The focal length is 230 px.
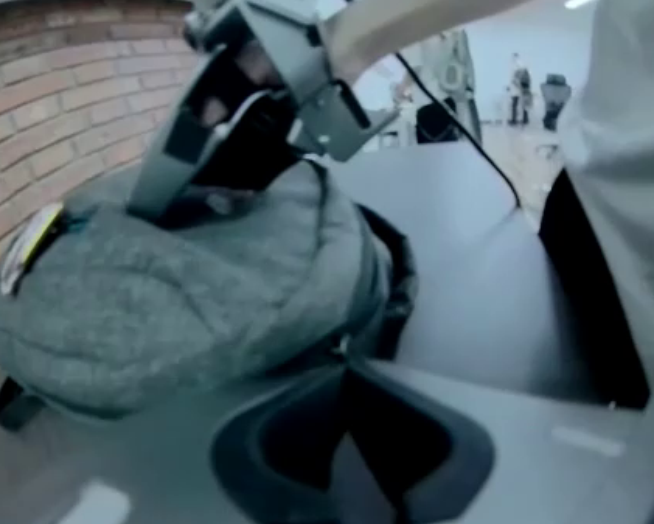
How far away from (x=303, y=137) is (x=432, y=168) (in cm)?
40.9

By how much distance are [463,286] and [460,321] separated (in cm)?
3.7

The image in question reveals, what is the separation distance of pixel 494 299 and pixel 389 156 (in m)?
0.53

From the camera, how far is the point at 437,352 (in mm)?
138

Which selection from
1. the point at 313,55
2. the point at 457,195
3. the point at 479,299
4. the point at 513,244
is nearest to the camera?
the point at 313,55

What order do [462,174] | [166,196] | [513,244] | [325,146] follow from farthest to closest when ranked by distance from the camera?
[462,174], [513,244], [325,146], [166,196]

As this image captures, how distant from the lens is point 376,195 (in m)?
0.37

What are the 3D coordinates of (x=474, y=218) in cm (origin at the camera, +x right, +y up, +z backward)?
(18.1, 5.2, -25.3)

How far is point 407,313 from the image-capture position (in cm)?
16.7

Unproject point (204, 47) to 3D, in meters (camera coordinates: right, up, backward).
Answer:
(-0.052, 0.087, -0.069)

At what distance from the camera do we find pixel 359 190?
1.322 feet

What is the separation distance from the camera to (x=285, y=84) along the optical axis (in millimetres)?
82

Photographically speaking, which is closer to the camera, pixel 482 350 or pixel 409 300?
pixel 482 350

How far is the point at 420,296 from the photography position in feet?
0.59

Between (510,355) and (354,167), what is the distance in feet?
1.70

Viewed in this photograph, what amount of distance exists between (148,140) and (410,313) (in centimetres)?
76.7

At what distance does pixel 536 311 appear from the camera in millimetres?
135

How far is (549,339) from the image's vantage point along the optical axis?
11.5cm

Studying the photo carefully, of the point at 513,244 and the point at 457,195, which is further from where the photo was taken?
the point at 457,195

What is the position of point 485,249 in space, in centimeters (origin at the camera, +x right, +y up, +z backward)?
(15.7, 1.1, -20.3)

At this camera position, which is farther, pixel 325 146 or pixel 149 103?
pixel 149 103

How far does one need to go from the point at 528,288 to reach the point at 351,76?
0.21m

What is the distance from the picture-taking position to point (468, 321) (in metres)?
0.15
